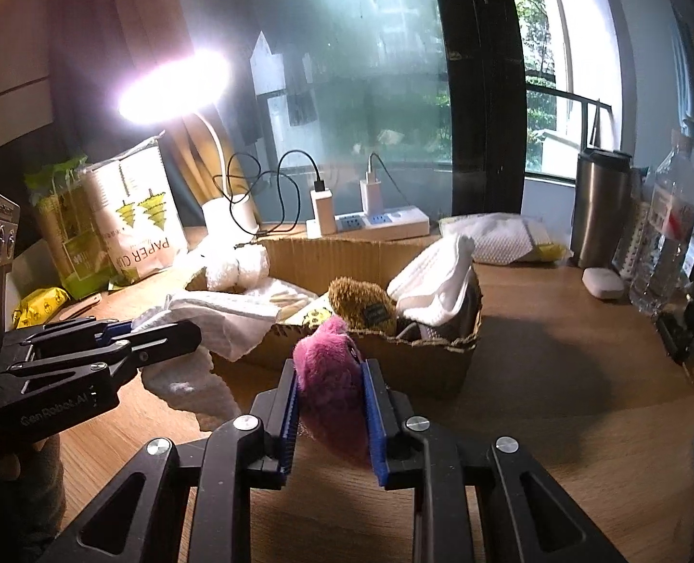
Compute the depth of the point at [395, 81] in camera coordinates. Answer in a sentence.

The z-distance from the camera to the point at [395, 81] is 46.3cm.

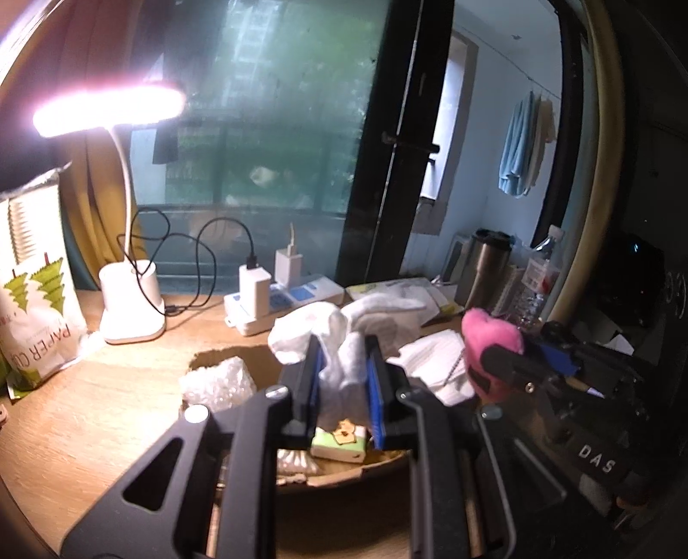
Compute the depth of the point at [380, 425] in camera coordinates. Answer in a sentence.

The z-distance from the camera to the point at [380, 425] is 7.2cm.

